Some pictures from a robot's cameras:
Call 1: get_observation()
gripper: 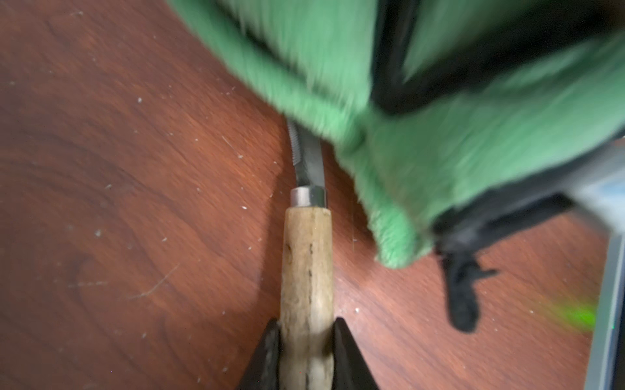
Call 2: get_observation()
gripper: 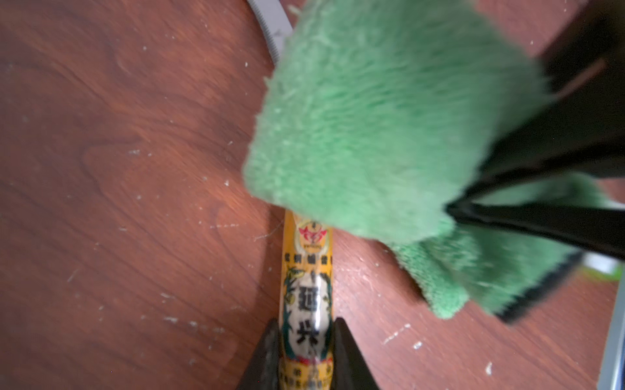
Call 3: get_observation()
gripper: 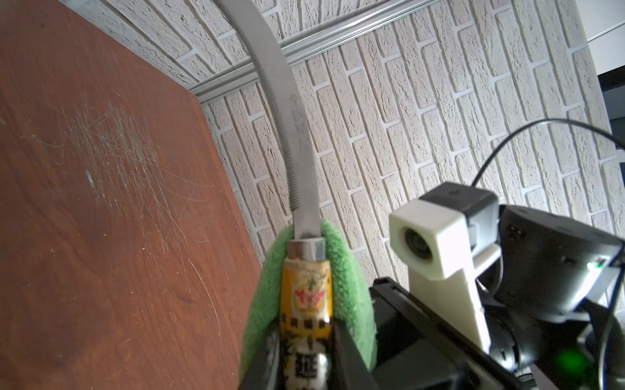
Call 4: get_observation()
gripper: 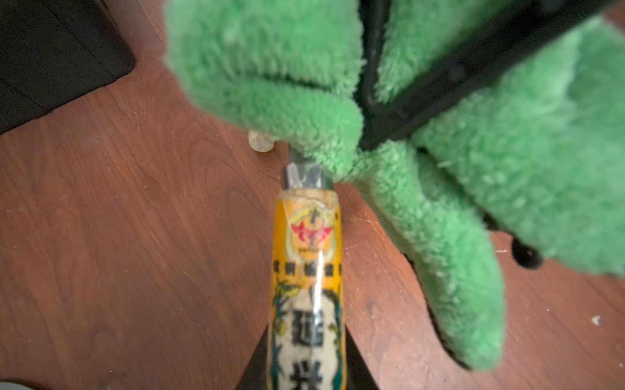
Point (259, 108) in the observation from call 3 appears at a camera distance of 57 cm.
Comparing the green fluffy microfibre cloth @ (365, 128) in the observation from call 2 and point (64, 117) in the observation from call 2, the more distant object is point (64, 117) in the observation from call 2.
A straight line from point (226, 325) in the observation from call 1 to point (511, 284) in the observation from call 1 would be 18 cm long.
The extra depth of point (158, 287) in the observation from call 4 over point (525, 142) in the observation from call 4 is 13 cm.
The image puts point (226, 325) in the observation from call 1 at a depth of 9 cm.
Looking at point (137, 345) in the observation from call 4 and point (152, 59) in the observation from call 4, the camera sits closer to point (137, 345) in the observation from call 4.
